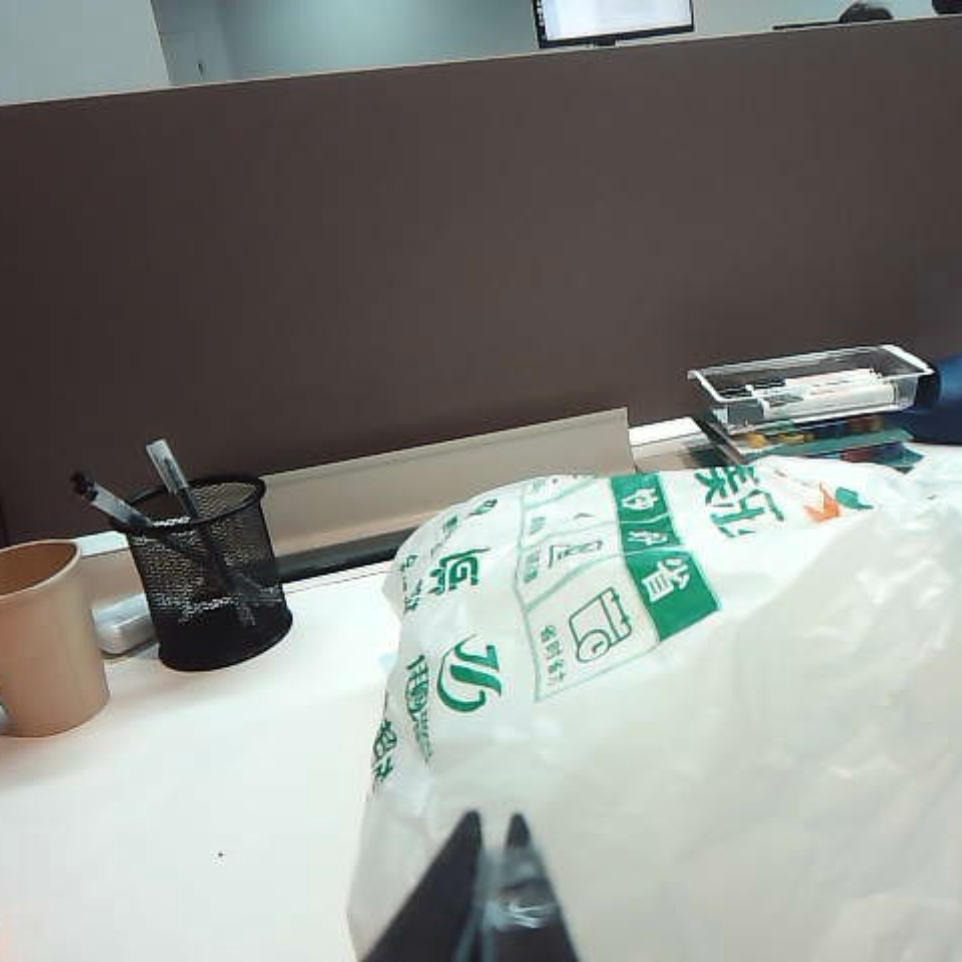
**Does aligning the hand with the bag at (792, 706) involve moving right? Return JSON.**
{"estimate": true}

